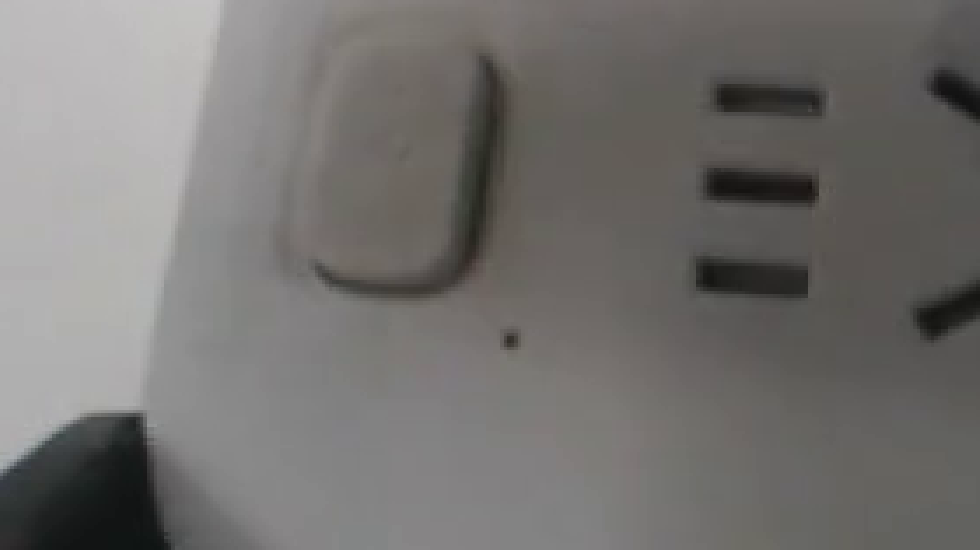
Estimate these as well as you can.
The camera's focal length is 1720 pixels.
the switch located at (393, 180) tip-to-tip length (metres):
0.02
